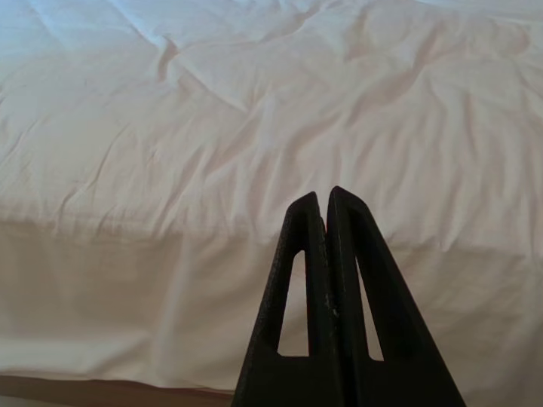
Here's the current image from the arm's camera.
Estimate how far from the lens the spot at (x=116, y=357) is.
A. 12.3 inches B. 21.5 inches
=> B
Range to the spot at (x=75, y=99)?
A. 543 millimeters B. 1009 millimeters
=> A
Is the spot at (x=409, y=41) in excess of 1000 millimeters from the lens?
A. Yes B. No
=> B
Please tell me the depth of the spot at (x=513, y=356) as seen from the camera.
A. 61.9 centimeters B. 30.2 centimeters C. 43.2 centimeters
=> C
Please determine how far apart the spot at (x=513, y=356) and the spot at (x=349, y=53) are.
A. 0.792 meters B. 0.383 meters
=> B
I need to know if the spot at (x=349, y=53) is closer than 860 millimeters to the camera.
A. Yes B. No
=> A
